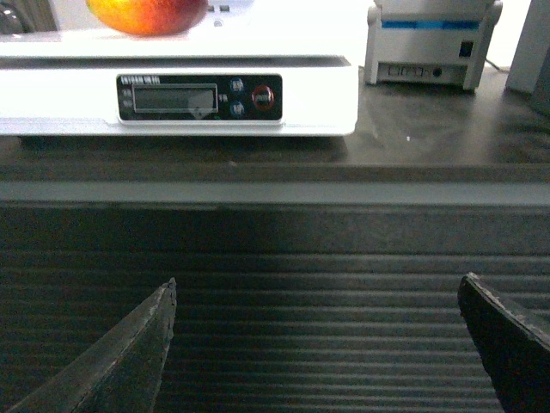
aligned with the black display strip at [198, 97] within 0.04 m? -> no
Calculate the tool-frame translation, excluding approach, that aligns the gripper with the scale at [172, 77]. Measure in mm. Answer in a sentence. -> The alignment correction needed for the scale at [172, 77] in gripper coordinates is 98 mm left and 27 mm up.
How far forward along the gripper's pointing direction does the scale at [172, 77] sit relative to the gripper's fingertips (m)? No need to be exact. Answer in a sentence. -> Counting only the direction the gripper points, the scale at [172, 77] is ahead of the jaw tips by 0.21 m.
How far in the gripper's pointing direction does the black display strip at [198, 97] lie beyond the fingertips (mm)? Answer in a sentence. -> Along the tool axis, the black display strip at [198, 97] sits beyond the tool tip by 209 mm.
